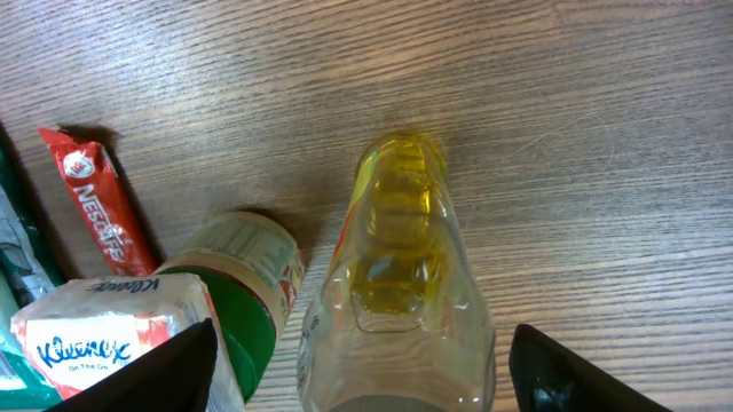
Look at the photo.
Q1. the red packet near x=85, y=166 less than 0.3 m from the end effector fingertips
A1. yes

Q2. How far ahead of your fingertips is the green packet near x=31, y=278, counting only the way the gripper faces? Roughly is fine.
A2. Approx. 12 cm.

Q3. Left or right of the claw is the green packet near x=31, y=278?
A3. Left, I think.

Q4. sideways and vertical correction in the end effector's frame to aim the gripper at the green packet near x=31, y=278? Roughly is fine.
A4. It's 21 cm left and 7 cm down.

